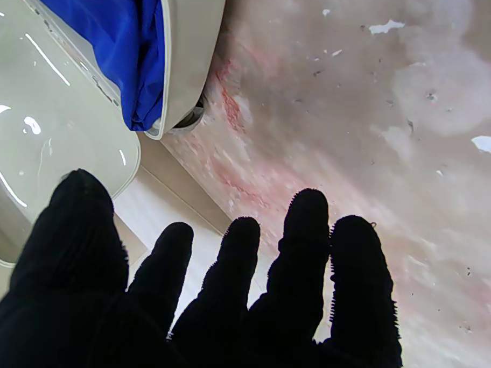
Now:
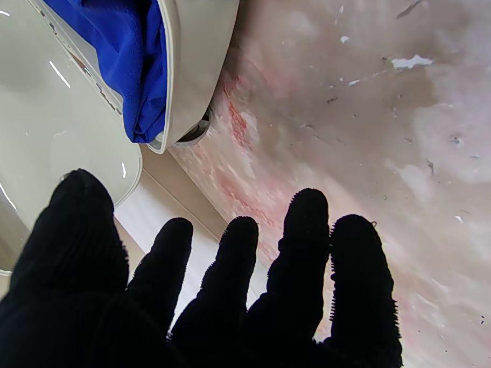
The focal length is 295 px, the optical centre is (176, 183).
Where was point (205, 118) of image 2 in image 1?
[199, 105]
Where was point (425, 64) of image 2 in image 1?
[398, 28]
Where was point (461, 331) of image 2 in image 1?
[451, 287]
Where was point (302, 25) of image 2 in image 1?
[287, 3]
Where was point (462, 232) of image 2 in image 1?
[443, 186]
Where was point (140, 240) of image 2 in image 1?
[140, 233]
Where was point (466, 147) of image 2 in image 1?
[440, 102]
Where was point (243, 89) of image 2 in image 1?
[235, 72]
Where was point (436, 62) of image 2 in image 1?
[408, 24]
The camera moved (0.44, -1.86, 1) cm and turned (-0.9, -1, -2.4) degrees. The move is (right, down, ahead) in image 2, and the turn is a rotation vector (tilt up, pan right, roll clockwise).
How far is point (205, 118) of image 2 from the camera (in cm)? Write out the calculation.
Same point in image 1: (199, 105)
Lens distortion: small
Corrected for the turn = (199, 105) rotated by (0.9, 1, 2.4) degrees = (208, 101)
Disparity in y = 101 - 118 = -17 px
Pixels from centre = 101 - 183 = -82 px
Depth = (focal length × move down - pixels from centre × move ahead) / disparity = (295 × (-1.86) - (-82) × 1) / (-17) = (-548.7 - (-82)) / (-17) = -466.7 / (-17) = 27.5 cm
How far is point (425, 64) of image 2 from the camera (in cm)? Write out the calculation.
Same point in image 1: (398, 28)
Lens distortion: small
Corrected for the turn = (398, 28) rotated by (0.9, 1, 2.4) degrees = (415, 30)
Disparity in y = 30 - 64 = -34 px
Pixels from centre = 30 - 183 = -153 px
Depth = (focal length × move down - pixels from centre × move ahead) / disparity = (295 × (-1.86) - (-153) × 1) / (-34) = (-548.7 - (-153)) / (-34) = -395.7 / (-34) = 11.6 cm
